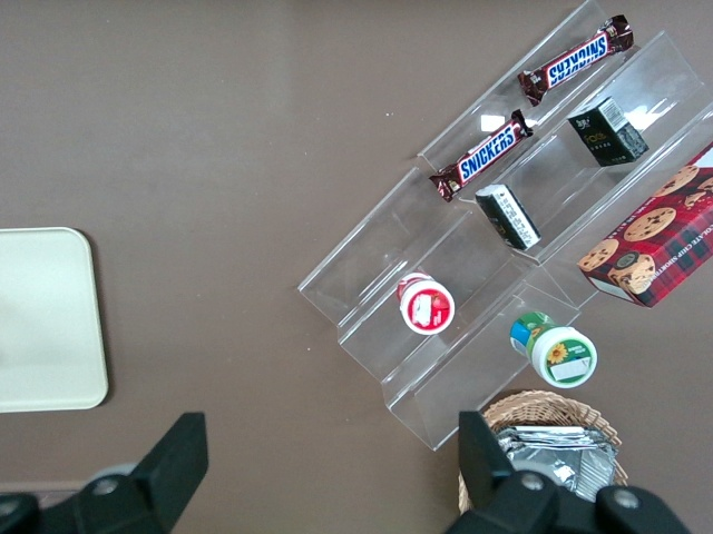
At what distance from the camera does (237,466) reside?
642mm

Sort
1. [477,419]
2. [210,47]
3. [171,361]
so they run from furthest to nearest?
[171,361]
[210,47]
[477,419]

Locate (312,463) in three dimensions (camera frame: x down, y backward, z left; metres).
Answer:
(0.292, -0.647, 0.074)

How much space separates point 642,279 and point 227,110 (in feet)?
1.657

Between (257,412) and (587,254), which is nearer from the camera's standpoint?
(587,254)

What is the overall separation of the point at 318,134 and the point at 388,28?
6.34 inches

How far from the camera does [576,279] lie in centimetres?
50.6

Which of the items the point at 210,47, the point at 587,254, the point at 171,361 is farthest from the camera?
the point at 171,361

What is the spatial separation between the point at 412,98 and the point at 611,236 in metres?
0.304

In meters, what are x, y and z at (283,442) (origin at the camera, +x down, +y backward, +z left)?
(0.259, -0.641, 0.115)

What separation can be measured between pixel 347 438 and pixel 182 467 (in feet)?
1.845

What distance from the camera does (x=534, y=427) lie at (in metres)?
0.597

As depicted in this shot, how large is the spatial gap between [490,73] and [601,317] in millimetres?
370

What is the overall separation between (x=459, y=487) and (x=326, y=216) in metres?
0.433

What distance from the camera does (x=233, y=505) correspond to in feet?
2.132

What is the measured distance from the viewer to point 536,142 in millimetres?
567

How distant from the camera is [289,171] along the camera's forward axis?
0.591m

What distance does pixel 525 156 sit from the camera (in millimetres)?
566

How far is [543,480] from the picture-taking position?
0.334ft

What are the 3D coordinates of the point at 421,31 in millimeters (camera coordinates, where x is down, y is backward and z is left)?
(-300, -573, -75)

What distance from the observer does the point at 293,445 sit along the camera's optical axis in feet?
2.106

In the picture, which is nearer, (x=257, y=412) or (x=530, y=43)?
(x=530, y=43)

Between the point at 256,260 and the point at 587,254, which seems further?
the point at 256,260
